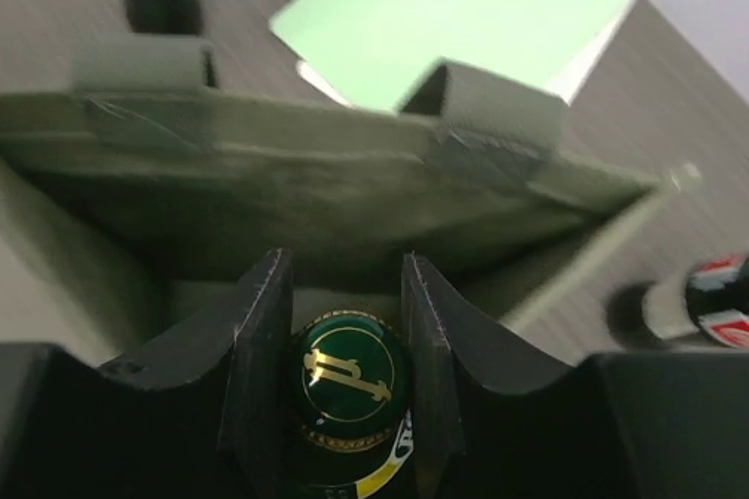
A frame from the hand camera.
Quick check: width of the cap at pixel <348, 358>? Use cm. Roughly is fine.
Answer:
about 2 cm
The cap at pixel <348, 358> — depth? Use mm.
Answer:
about 114 mm
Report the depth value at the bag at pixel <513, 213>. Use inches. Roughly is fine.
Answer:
about 9 in
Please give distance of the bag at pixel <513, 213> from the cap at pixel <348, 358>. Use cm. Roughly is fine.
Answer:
about 13 cm
